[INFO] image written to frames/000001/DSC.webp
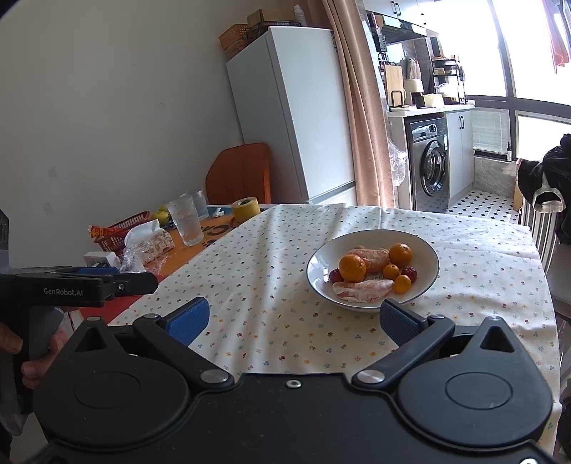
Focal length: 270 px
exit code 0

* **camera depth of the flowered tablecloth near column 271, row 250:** 22 inches.
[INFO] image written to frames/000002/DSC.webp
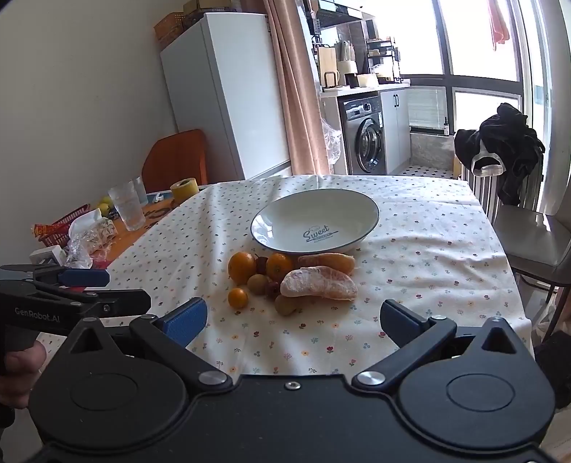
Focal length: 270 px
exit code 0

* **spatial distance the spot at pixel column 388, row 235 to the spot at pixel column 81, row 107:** 60 inches.
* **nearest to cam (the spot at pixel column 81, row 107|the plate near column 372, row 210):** The plate near column 372, row 210.
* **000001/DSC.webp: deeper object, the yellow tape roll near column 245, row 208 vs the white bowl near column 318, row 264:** The yellow tape roll.
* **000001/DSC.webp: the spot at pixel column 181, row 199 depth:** 27 inches.
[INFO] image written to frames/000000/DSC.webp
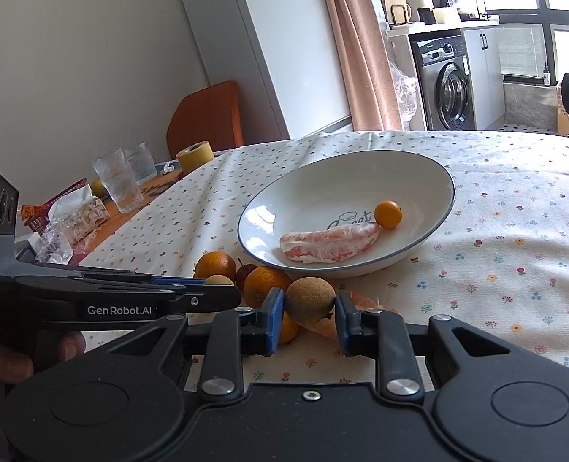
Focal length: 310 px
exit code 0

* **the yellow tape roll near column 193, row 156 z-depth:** 25 inches.
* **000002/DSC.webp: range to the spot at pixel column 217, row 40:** 37 inches.
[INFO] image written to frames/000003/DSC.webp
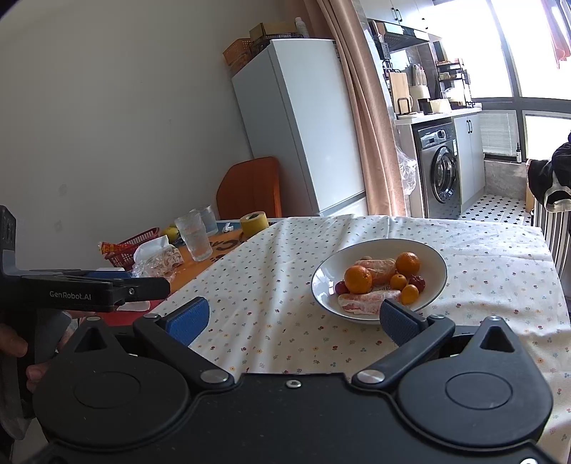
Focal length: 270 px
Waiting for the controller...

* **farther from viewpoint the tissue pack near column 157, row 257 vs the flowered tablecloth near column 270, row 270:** The tissue pack.
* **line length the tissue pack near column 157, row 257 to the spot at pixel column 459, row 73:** 115 inches.
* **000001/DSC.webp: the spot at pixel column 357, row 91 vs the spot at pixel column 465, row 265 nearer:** The spot at pixel column 465, row 265.
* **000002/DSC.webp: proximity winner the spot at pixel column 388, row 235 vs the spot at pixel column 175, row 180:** The spot at pixel column 388, row 235.
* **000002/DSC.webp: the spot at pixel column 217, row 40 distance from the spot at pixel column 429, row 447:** 52 inches.
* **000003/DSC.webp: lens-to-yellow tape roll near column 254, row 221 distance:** 30 inches.
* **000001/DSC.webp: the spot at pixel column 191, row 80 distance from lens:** 50 inches.
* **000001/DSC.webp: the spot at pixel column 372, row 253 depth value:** 17 inches.
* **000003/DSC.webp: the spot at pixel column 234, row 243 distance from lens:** 30 inches.
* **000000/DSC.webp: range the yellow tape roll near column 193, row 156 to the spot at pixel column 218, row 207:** 11 inches.
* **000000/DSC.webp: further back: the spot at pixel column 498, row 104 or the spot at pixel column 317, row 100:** The spot at pixel column 498, row 104.
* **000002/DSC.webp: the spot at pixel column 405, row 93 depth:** 91 inches.
